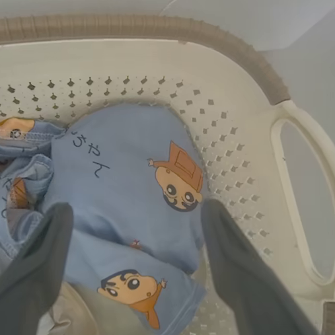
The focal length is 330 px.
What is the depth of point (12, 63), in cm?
17.9
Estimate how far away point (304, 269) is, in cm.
18.0
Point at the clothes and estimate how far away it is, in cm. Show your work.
Pixel: (126, 186)
Opposite edges: (121, 303), (125, 103)
Size in pixels = √((125 − 121)² + (303 − 103)²) = 200 px
Real size ≈ 12.8 cm
Depth = focal length × real size / size in pixels = 330 × 12.8 / 200 = 21.1 cm
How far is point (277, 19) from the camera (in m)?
0.260
